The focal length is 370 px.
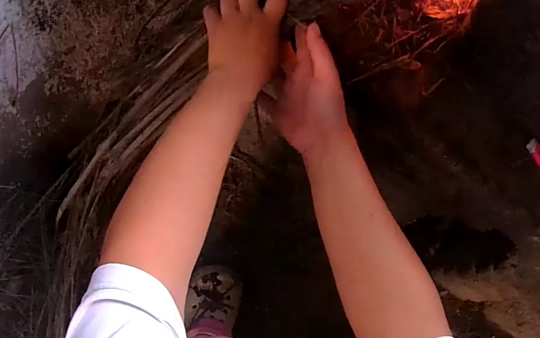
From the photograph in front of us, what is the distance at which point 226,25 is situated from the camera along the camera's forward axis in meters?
0.364

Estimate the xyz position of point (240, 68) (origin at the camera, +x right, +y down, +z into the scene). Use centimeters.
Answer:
(-3.0, -9.6, 34.9)

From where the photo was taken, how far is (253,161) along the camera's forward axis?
80.2 cm

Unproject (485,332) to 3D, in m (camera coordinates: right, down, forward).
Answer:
(0.521, 0.425, 0.752)

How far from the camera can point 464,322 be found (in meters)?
0.752

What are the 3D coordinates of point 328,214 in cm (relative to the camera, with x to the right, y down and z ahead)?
(5.4, 4.2, 34.1)

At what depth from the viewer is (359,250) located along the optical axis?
1.038ft

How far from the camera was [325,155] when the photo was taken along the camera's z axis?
340mm

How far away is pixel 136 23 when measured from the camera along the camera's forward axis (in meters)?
0.667

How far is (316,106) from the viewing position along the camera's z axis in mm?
340

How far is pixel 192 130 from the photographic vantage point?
11.32 inches

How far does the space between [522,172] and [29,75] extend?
0.776 m

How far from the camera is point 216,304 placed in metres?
0.676
